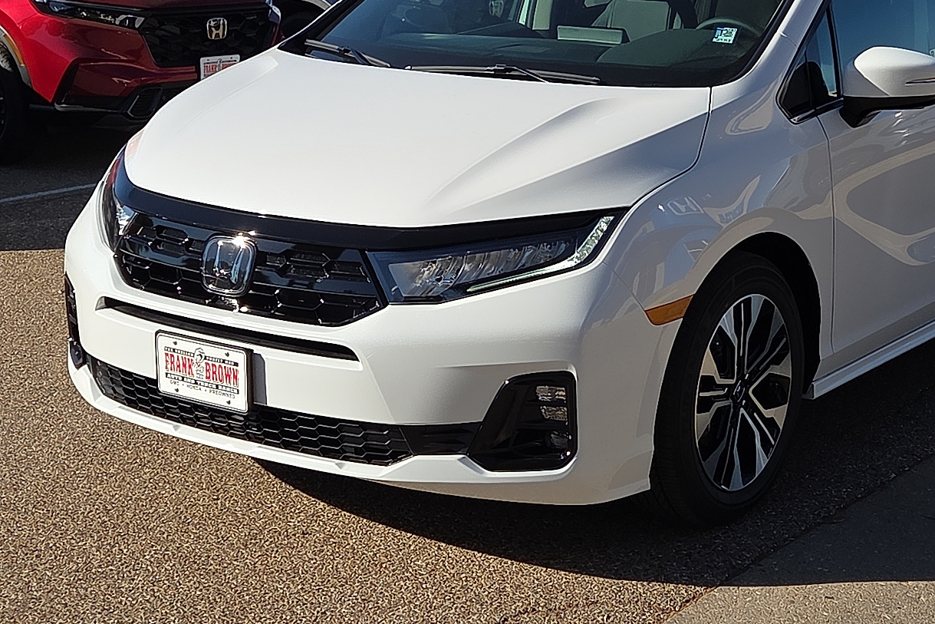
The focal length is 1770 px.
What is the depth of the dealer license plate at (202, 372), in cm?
440.5
